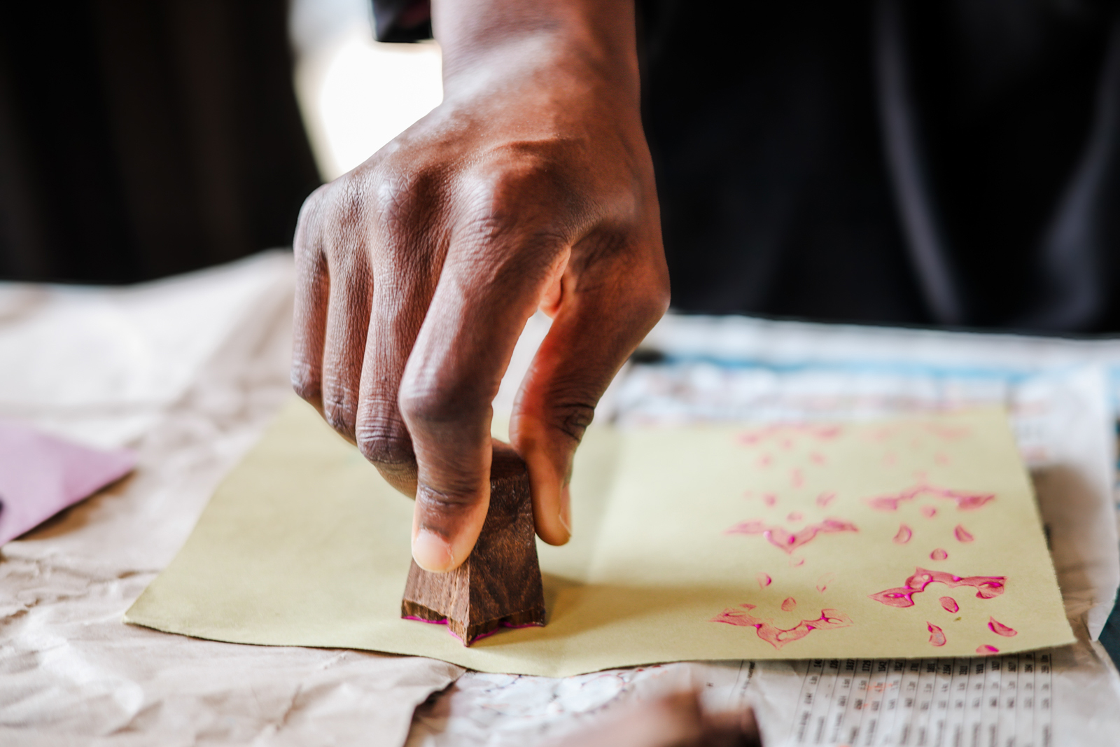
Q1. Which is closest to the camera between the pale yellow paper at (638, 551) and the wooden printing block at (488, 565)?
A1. The wooden printing block

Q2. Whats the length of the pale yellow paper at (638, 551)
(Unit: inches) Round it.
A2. ~9 inches

